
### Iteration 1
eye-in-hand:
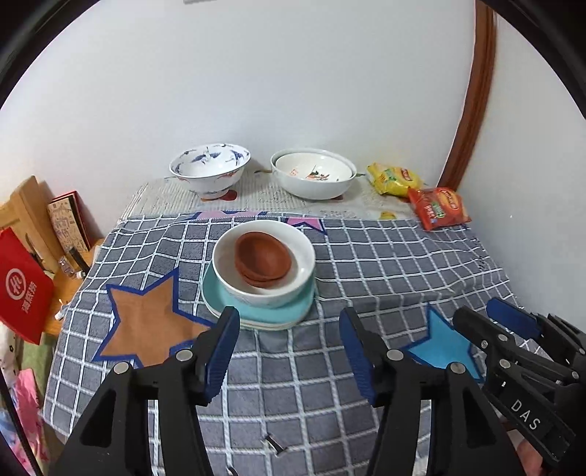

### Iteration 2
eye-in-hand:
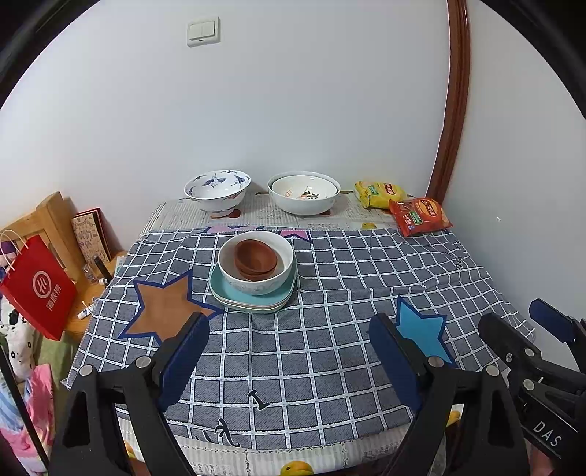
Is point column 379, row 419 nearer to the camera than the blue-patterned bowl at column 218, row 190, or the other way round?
point column 379, row 419
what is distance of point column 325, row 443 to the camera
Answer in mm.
around 207 mm
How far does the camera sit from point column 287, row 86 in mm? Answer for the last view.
around 496 mm
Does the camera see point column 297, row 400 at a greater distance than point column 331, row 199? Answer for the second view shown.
nope
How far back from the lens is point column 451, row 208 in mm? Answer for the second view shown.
around 675 mm
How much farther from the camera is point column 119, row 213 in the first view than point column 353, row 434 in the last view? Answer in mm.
358 mm
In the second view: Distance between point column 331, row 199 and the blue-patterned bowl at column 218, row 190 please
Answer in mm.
around 331 mm
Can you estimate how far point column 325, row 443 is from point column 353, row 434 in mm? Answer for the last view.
around 40 mm
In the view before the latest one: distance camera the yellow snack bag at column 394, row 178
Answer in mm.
around 513 mm
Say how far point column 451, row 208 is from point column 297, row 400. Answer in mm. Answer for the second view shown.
around 818 mm
